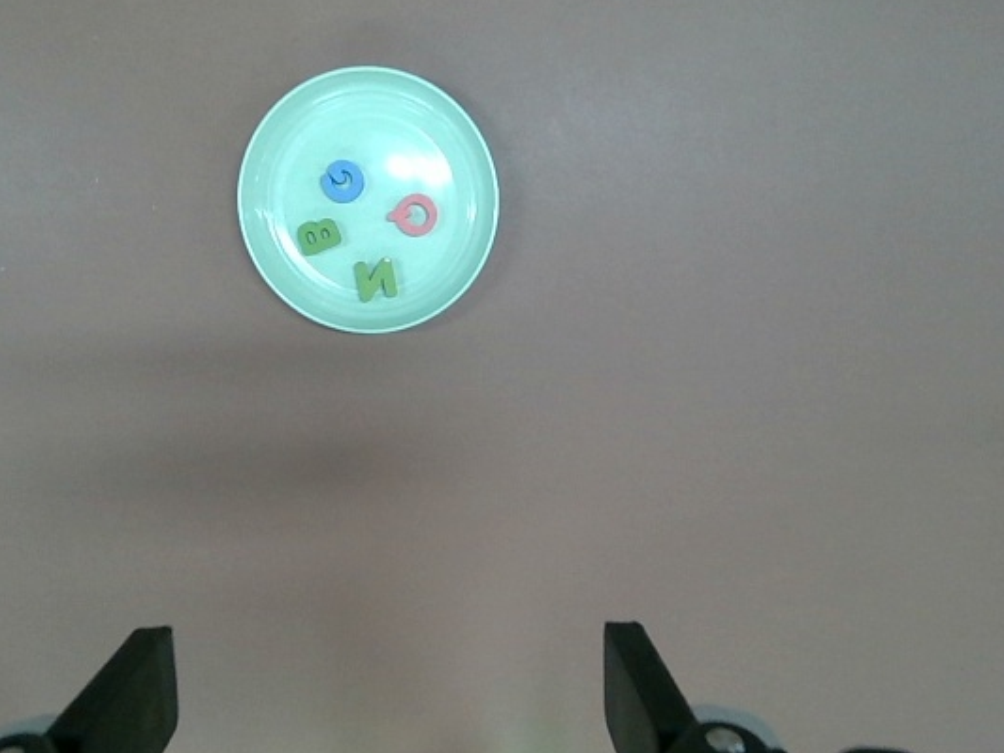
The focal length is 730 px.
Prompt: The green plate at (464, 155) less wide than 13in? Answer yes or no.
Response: yes

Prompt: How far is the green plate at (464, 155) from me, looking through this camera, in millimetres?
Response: Close to 558mm.

